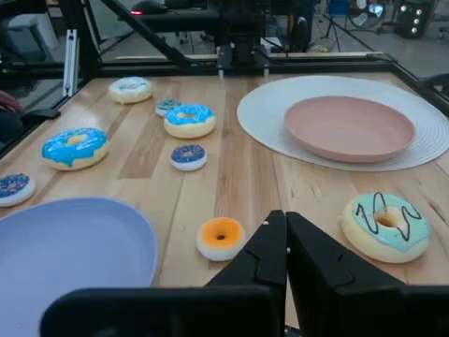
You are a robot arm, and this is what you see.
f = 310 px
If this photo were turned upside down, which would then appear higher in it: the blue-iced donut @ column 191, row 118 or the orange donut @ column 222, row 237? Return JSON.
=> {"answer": "the orange donut"}
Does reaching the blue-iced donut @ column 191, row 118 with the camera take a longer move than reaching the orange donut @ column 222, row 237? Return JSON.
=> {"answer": "yes"}
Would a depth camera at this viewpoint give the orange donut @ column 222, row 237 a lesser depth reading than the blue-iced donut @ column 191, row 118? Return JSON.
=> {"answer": "yes"}
